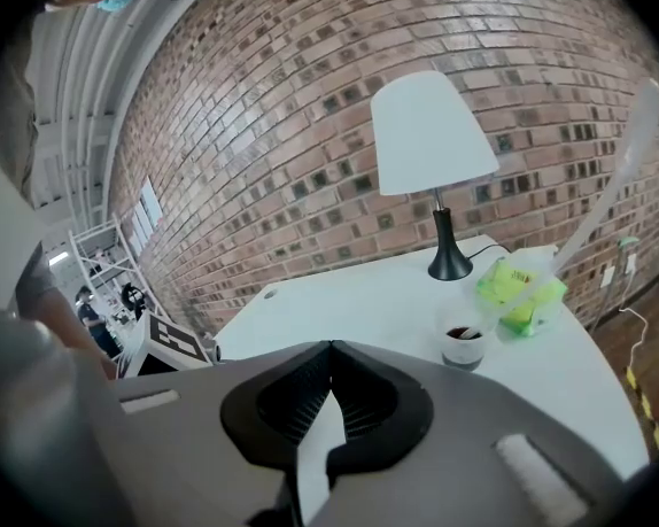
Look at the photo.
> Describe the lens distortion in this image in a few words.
Strong wide-angle, fisheye-like curving
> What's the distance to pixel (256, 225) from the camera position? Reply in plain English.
The camera sees pixel (256, 225) at a depth of 0.607 m.
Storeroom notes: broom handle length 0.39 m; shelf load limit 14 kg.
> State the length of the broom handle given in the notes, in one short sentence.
The broom handle is 0.39 m long.
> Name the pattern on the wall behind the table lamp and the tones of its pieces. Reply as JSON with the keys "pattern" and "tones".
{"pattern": "brick", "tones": ["reddish-tan", "dark grey"]}
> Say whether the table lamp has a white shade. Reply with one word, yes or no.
Yes
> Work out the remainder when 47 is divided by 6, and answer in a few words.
The remainder is 5
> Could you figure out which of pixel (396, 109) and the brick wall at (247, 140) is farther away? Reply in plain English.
Between the brick wall at (247, 140) and pixel (396, 109), the one that lies farther from the camera is the brick wall at (247, 140).
